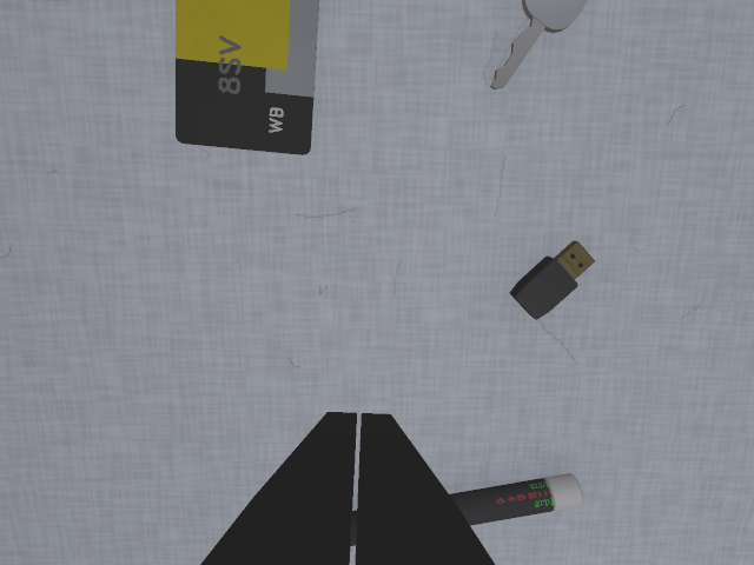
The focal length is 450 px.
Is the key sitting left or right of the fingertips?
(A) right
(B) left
A
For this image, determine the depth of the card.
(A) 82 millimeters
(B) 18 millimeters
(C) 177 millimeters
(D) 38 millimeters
C
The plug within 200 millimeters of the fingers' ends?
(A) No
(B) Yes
B
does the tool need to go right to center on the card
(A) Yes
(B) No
B
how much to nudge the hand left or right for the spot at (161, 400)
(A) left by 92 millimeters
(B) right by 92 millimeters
A
